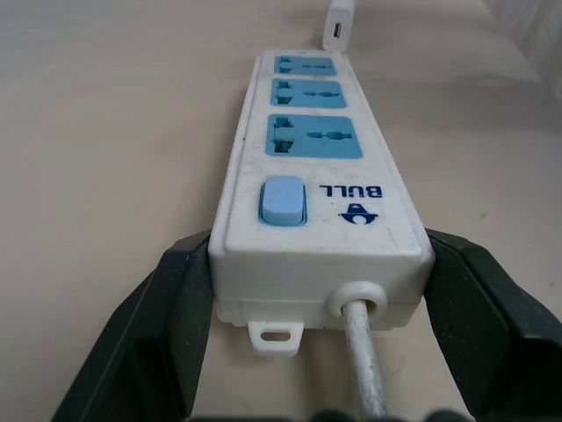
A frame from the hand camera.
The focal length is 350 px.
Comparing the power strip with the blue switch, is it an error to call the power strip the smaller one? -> yes
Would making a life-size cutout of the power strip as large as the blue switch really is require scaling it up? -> no
